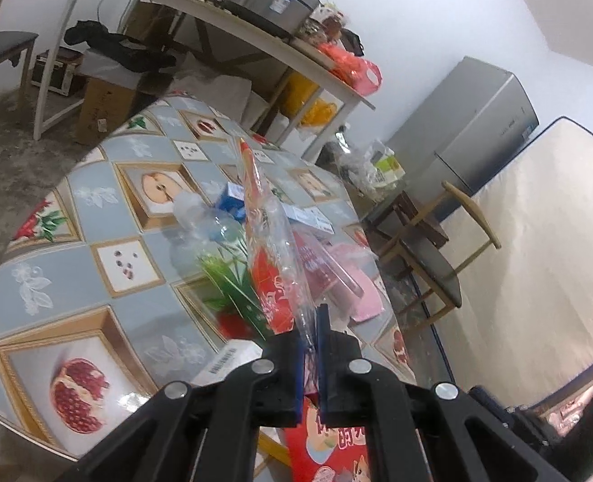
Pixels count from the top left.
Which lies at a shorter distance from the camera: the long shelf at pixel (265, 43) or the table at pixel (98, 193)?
The table
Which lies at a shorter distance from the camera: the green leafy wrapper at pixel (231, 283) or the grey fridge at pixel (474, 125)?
The green leafy wrapper
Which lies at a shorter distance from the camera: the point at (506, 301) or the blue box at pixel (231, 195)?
The blue box at pixel (231, 195)
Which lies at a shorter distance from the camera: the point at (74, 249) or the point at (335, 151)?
The point at (74, 249)
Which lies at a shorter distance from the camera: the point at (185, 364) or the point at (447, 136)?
The point at (185, 364)
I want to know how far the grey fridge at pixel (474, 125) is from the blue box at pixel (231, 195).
72.1 inches
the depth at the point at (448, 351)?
56.1 inches
